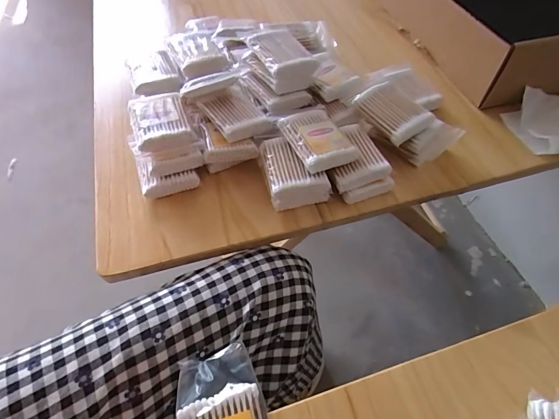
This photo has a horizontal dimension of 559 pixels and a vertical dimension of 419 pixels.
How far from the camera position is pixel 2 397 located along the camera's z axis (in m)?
0.239

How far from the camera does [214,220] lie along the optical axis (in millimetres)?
348

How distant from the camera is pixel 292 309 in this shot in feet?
1.041

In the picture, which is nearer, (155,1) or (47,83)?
(155,1)

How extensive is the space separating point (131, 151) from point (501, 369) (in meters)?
0.400

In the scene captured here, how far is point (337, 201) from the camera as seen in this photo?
35.5cm

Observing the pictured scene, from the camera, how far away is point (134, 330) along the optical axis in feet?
0.891

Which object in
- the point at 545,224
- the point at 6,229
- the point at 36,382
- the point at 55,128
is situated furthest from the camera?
the point at 55,128

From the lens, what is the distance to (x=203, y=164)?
1.205ft

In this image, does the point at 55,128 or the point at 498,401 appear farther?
the point at 55,128

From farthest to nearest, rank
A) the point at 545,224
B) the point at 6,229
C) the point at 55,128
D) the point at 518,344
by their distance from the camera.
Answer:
the point at 55,128, the point at 6,229, the point at 545,224, the point at 518,344

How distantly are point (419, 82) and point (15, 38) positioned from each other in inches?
69.19

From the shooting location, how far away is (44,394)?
0.242 metres

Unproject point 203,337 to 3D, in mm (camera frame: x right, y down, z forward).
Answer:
(-61, 103, 283)

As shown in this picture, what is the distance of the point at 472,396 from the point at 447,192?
20.0cm

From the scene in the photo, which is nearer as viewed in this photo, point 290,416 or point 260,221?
point 290,416

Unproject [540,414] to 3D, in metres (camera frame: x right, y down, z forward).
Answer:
(0.147, 0.116, 0.198)

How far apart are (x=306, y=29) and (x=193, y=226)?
293 millimetres

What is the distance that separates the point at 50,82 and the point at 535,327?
163.4cm

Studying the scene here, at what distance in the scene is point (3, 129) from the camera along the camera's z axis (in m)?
1.282

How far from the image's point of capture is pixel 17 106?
51.84 inches

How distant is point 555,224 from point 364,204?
0.766 m

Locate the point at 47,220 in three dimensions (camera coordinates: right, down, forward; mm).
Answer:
(-706, 34, 1076)
